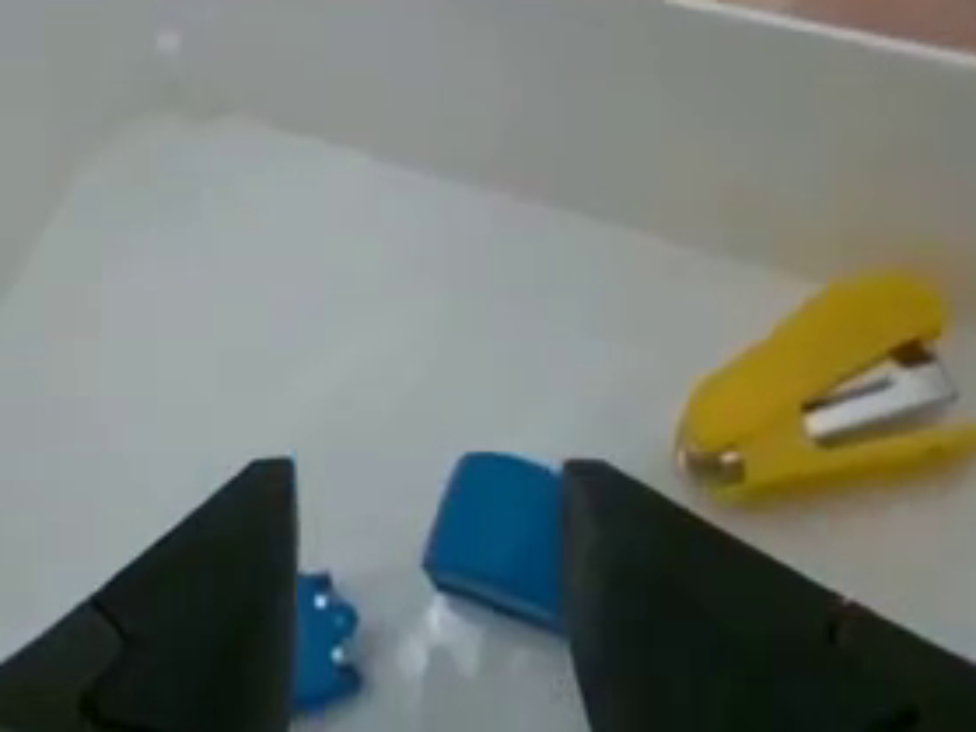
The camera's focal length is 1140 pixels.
### How long is the yellow stapler from one end to the other?
I'd guess 3.8 cm.

### Ignore everything else; how wide is the yellow stapler?
Roughly 2.3 cm.

### Not the pixel distance, the real one: how far is the yellow stapler at (x=802, y=422) from the white bin at (x=351, y=197)?
Around 8.2 cm.

### which is nearer, the yellow stapler or the white bin
The closer one is the yellow stapler.

